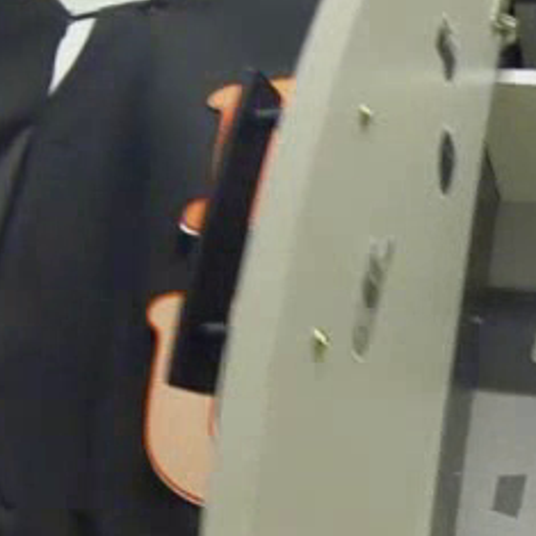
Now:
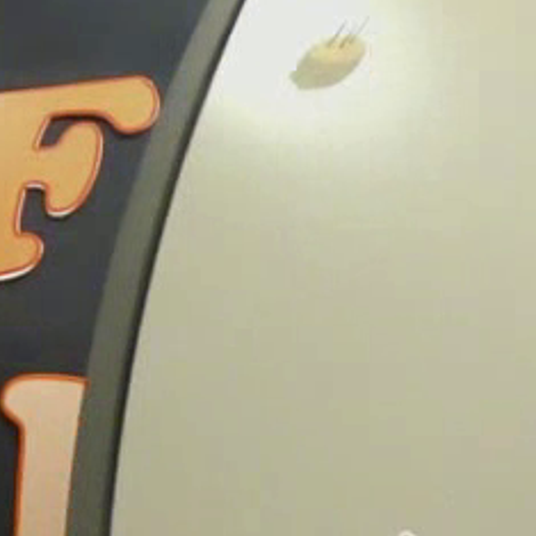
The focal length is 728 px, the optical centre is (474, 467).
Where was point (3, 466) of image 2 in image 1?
hidden
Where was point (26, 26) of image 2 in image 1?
[252, 29]
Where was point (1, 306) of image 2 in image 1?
hidden
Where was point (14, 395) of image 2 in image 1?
hidden
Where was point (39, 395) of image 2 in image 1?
hidden
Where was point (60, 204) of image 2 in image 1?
hidden
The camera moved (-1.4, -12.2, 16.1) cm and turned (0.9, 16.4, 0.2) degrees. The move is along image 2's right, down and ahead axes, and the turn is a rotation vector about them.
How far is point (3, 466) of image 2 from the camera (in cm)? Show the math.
In image 1: hidden, so can't triangulate
Depth ≈ 64.9 cm
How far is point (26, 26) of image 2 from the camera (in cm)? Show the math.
In image 1: (252, 29)
Lens distortion: too large to triangulate
Depth ≈ 67.4 cm
